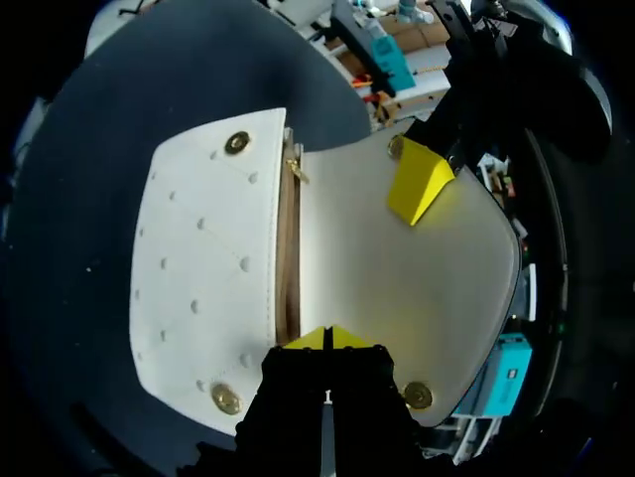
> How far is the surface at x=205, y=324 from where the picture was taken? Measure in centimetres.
About 9.6 cm from the camera.
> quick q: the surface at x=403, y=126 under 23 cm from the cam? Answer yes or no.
Yes.
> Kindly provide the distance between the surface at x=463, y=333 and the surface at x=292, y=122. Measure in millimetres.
They're about 378 mm apart.
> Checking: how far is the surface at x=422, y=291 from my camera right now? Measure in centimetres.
Its depth is about 10.1 cm.
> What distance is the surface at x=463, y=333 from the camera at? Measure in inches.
3.2 in or so.
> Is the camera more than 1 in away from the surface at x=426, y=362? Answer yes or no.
Yes.
